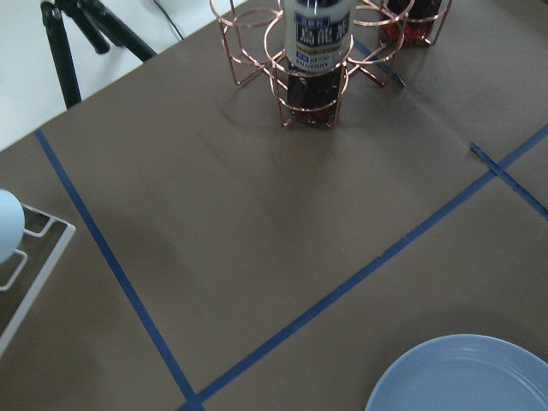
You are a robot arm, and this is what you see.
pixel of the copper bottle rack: [277, 66]
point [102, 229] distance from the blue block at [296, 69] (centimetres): No blue block in view
